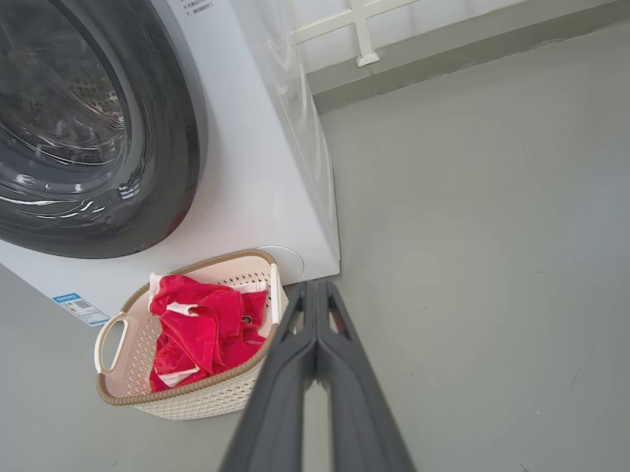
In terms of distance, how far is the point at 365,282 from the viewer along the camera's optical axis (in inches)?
24.53

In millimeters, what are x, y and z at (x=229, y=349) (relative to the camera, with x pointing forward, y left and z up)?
(506, 135, -176)

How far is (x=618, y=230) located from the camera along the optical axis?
53.8 cm

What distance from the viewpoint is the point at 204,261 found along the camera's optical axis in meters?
0.583

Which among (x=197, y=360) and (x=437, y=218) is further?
(x=437, y=218)

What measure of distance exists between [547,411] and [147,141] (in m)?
0.598

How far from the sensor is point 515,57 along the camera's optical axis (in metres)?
1.078

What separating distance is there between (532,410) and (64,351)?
0.942 metres

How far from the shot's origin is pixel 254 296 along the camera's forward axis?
0.601 meters

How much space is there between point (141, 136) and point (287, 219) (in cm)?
22.9

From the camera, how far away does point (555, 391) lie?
40.7cm

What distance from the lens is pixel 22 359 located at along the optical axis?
779 mm

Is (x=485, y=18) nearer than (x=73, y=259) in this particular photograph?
No

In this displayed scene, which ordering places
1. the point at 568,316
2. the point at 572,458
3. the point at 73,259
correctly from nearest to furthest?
the point at 572,458
the point at 568,316
the point at 73,259

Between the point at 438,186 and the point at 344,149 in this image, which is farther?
the point at 344,149

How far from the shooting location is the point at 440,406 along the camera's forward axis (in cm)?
43.4

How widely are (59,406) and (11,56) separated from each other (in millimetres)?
640

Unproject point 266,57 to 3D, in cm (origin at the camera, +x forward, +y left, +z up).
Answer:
(43.7, 6.2, 22.7)

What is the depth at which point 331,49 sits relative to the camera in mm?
1307

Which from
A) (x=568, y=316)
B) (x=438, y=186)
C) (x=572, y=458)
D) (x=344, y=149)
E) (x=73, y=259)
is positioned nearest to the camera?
(x=572, y=458)

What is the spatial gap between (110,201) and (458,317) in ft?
1.816

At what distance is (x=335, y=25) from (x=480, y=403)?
1.235 meters

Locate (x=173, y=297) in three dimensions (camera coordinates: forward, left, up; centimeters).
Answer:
(56.2, 24.5, -10.5)
